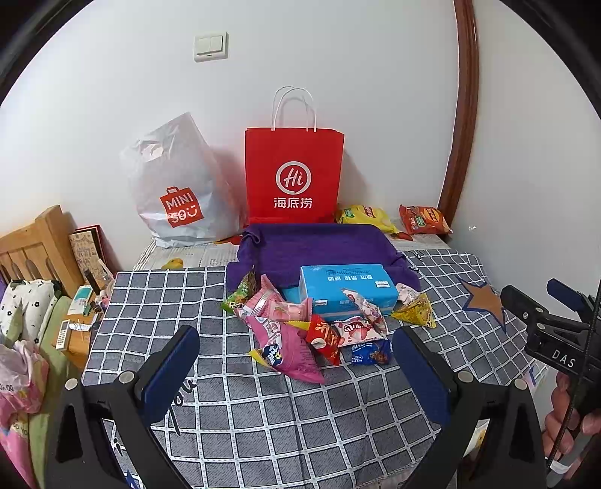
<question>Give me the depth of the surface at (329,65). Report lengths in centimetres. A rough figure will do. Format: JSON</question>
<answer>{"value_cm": 44}</answer>
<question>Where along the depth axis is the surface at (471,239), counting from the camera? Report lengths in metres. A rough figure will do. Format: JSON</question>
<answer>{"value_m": 0.63}</answer>
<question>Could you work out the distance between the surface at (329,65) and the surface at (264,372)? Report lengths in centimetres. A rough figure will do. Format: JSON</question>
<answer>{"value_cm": 70}</answer>
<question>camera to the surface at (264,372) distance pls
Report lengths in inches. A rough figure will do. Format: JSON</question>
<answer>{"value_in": 11}</answer>
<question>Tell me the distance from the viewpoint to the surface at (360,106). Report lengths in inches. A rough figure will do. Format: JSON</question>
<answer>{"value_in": 21}</answer>
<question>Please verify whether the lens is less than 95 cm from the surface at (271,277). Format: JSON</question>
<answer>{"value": true}</answer>
